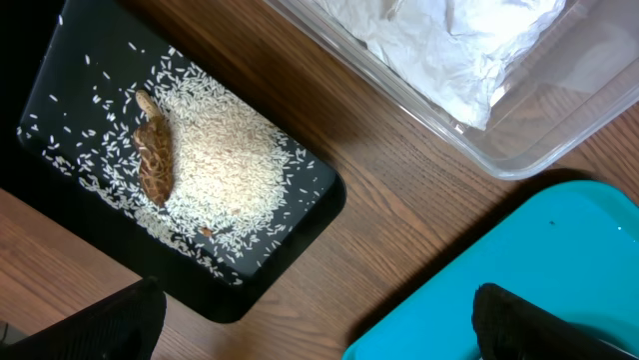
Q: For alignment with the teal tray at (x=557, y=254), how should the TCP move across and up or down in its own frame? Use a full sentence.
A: The sideways and vertical offset from the gripper's axis to the teal tray at (x=557, y=254) is 20.6 centimeters to the right and 10.8 centimeters down.
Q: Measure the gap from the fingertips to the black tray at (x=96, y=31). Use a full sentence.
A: Measured from the fingertips, the black tray at (x=96, y=31) is 27.2 centimeters away.
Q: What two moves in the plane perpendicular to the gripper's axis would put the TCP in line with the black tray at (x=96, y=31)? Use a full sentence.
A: The sideways and vertical offset from the gripper's axis to the black tray at (x=96, y=31) is 17.2 centimeters to the left and 6.7 centimeters up.
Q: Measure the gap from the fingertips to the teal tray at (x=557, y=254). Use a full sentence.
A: Measured from the fingertips, the teal tray at (x=557, y=254) is 27.8 centimeters away.
